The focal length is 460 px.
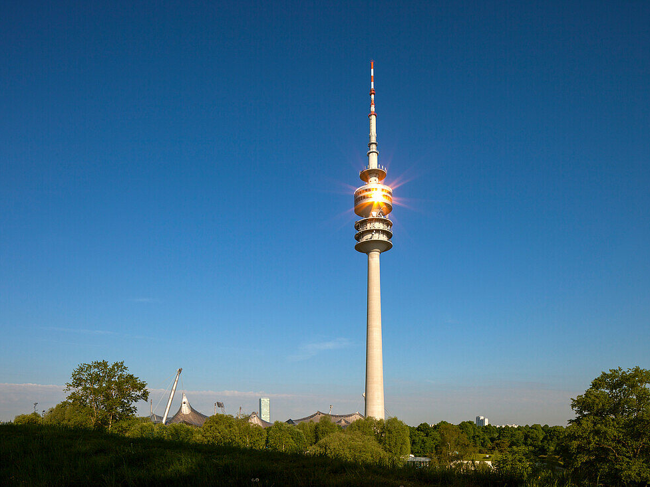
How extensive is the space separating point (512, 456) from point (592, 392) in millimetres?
9849

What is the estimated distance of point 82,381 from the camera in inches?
2019

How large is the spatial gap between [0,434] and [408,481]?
12.9 meters

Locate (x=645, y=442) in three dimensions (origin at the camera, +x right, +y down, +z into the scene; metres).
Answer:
(27.49, 17.05, 39.39)

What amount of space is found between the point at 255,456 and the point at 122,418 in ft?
157

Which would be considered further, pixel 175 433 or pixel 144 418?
pixel 144 418

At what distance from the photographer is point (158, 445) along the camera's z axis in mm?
12619

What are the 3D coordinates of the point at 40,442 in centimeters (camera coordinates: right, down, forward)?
(-782, 547, 1249)

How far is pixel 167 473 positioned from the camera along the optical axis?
29.3ft

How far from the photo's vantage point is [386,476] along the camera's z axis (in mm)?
8940

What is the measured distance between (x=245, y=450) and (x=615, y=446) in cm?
4028

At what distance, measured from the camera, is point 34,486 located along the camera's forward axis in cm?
837

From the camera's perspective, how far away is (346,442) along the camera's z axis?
55467 millimetres

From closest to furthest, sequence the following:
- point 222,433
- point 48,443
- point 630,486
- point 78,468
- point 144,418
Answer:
point 78,468 → point 48,443 → point 630,486 → point 222,433 → point 144,418

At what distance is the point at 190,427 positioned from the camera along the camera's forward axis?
64.1 metres

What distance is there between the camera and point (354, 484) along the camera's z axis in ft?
26.4

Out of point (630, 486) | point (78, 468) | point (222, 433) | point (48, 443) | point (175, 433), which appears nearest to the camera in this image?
point (78, 468)

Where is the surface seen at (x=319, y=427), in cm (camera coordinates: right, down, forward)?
(-96, 3197, 7932)

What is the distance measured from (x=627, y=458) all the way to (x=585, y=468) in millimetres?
3896

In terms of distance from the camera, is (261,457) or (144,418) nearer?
(261,457)

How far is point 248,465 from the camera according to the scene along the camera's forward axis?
9194mm

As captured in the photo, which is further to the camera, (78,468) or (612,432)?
(612,432)

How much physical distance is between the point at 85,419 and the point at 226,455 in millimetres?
46506
